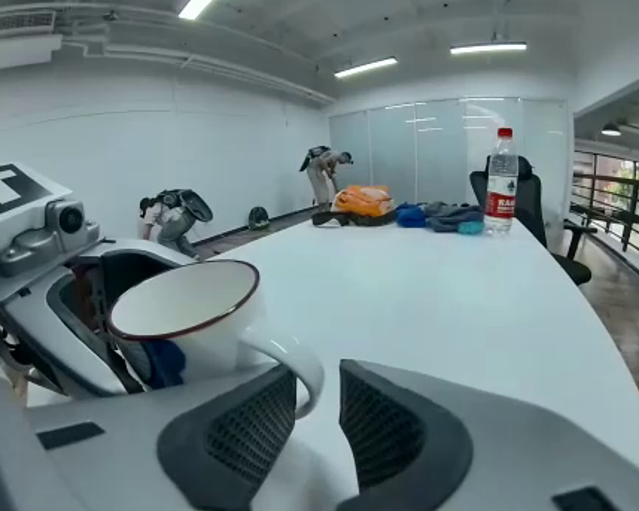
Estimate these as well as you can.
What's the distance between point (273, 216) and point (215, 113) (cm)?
Straight line: 251.1 centimetres.
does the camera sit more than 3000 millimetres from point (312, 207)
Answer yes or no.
Yes.
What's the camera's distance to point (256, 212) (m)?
Close to 4.662 metres.
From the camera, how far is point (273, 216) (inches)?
The depth is 203.2 inches.
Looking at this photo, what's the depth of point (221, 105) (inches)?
Its depth is about 142.2 inches.
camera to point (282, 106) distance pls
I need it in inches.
Estimated at 187.1 inches.
